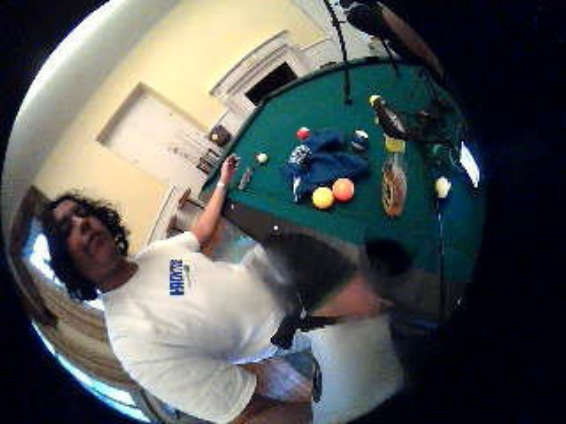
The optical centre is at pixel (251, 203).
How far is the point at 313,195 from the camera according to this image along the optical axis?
0.357 m

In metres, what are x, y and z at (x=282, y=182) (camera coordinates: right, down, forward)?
(0.122, -0.078, 0.526)

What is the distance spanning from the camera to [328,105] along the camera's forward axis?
0.519m

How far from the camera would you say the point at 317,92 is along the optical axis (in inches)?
24.73

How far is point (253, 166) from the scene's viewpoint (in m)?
0.744

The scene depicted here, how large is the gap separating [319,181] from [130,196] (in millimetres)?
2902

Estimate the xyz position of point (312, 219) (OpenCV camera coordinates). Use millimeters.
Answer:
(158, 45, 334)

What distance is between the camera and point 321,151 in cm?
39.0

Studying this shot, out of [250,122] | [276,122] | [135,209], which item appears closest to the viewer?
[276,122]

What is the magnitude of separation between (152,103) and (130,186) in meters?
1.914

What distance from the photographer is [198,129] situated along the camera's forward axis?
2.895 metres

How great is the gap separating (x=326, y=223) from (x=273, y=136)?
626 millimetres

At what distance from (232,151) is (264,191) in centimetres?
72.1

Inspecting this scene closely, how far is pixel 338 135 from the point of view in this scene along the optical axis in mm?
377

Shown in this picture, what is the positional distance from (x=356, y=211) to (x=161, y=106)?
3720mm

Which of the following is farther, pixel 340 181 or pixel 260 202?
pixel 260 202

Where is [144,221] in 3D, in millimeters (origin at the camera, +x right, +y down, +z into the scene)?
(-1985, 355, 2119)

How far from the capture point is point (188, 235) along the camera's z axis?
24.15 inches

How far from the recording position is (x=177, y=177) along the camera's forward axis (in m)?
2.674

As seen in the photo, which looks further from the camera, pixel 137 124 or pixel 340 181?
pixel 137 124

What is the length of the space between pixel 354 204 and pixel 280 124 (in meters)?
0.675

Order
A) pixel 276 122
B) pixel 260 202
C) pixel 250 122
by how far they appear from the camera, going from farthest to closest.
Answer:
pixel 250 122 → pixel 276 122 → pixel 260 202

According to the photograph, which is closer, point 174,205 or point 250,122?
point 250,122
